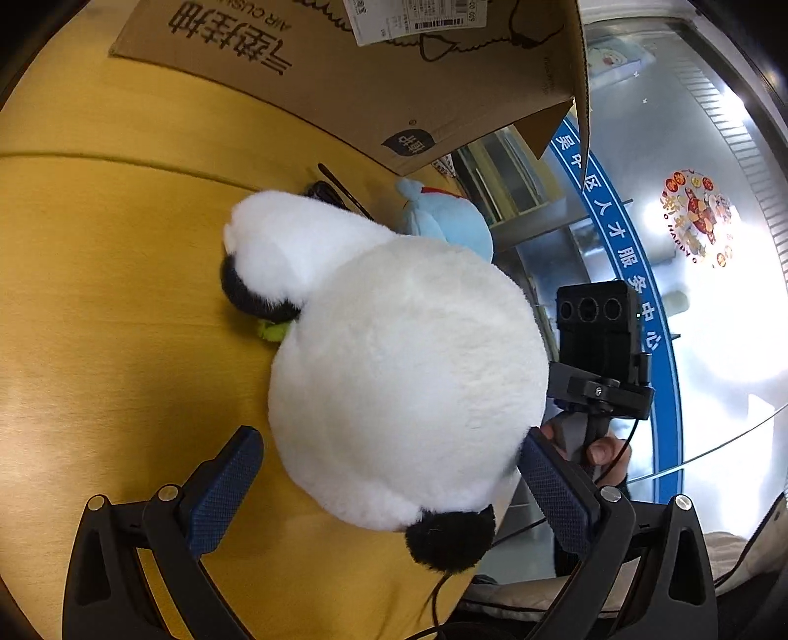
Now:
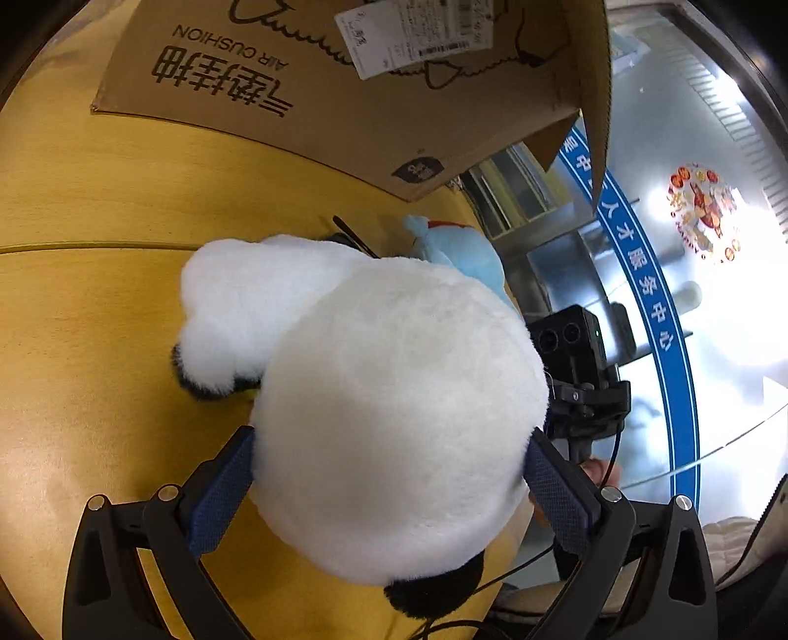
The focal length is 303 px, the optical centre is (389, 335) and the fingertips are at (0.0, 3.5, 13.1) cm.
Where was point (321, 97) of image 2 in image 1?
[320, 60]
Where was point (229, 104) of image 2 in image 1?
[234, 59]
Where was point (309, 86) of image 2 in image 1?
[309, 48]
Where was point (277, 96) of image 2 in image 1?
[278, 55]
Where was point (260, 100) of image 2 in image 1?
[263, 57]
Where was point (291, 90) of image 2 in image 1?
[292, 51]
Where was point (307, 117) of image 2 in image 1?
[304, 77]
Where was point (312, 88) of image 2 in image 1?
[312, 50]
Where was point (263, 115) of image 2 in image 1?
[264, 72]
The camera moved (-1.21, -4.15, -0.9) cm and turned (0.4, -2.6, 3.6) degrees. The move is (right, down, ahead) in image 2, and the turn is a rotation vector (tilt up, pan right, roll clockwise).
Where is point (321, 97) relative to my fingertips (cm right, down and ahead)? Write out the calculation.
Match in image 1: (320, 60)
Lens distortion: too large to triangulate
Depth by eye ≈ 20.6 cm
Right of the camera ≈ -6.1 cm
Down from the camera ≈ -21.6 cm
From the fingertips = (right, down, depth) − fingertips = (-6.1, -21.6, 20.6) − (0.0, 3.5, 13.1) = (-6.1, -25.1, 7.5) cm
Between the fingers? no
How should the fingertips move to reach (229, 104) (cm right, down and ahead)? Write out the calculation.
Match in image 1: (234, 59)
Lens distortion: too large to triangulate
Depth by eye ≈ 17.1 cm
Right of the camera ≈ -13.4 cm
Down from the camera ≈ -19.4 cm
From the fingertips = (right, down, depth) − fingertips = (-13.4, -19.4, 17.1) − (0.0, 3.5, 13.1) = (-13.4, -22.9, 4.0) cm
Between the fingers? no
